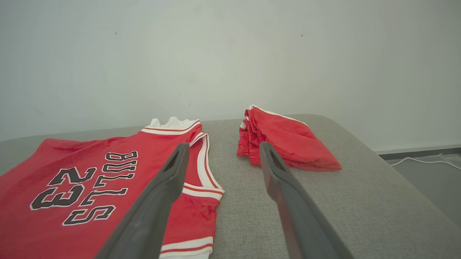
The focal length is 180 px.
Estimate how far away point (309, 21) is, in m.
0.514
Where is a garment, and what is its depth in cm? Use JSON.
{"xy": [71, 191], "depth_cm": 27.2}
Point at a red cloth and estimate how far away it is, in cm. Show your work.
Location: (268, 127)
Edge pixels: (239, 130), (339, 164)
Size in the image = √((339 − 239)² + (164 − 130)²) = 106 px
Real size ≈ 18.9 cm
Depth = focal length × real size ÷ size in the image = 180 × 18.9 ÷ 106 = 32.1 cm
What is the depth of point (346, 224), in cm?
22.9
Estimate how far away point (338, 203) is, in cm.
25.4
